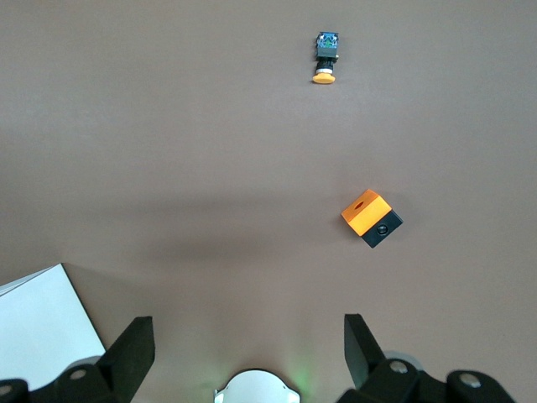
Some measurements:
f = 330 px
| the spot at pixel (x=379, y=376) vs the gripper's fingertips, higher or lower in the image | lower |
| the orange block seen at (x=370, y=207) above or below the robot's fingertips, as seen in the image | above |
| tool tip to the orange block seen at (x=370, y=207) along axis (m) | 0.39 |
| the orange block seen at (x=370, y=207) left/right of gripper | right |
